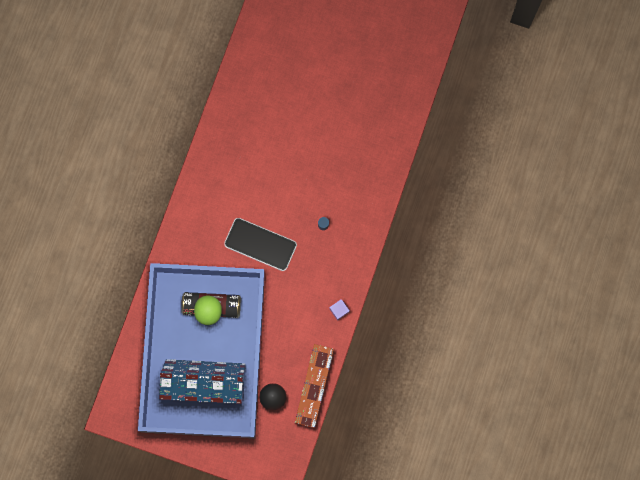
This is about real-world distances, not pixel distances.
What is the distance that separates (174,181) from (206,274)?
808 millimetres

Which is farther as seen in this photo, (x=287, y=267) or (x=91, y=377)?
(x=91, y=377)

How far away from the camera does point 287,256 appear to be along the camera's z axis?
3430 mm

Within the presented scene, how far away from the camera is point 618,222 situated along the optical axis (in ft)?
13.66

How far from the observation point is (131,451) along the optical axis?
4.03m

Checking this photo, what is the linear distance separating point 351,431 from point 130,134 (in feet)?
3.44

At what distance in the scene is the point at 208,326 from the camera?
11.167 ft

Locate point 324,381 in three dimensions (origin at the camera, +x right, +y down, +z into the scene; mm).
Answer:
(10, 322, 3349)

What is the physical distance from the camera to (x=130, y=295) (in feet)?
13.49

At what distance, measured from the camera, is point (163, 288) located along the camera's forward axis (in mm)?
3419

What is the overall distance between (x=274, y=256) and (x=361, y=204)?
0.24 m

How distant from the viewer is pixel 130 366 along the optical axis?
338.8cm

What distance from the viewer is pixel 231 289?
11.221 ft

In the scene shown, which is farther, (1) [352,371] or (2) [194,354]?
(1) [352,371]

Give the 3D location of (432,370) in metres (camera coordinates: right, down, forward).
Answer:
(0.312, 0.362, 4.082)

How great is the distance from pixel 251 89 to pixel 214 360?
0.65 m

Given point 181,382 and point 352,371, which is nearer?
point 181,382
